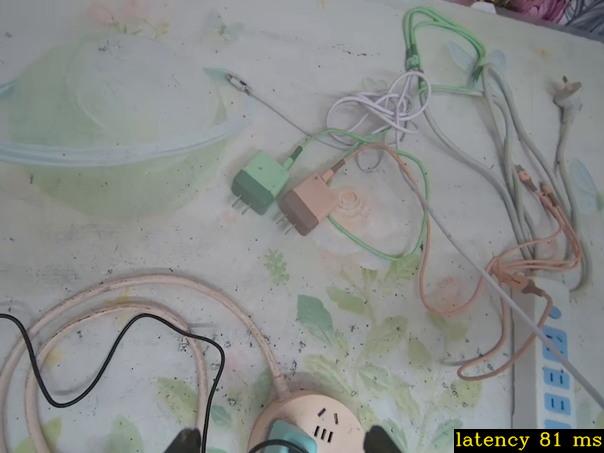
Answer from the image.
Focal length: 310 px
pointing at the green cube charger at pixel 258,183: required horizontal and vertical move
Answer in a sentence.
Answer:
The end effector points straight at the green cube charger at pixel 258,183 after shifting 20 mm to the left and 22 mm up.
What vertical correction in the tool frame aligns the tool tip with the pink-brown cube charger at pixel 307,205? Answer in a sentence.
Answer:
In the gripper's own frame, the pink-brown cube charger at pixel 307,205's up/down displacement from the approach line is 3 mm up.
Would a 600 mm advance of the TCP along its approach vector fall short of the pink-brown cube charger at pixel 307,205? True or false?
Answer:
false
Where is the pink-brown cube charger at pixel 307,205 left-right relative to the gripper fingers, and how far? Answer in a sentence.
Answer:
The side offset from the fingertips to the pink-brown cube charger at pixel 307,205 works out to 27 mm to the right.
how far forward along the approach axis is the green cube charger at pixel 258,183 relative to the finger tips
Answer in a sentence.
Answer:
In the gripper's forward direction, the gap from the tips to the green cube charger at pixel 258,183 measures 240 mm.
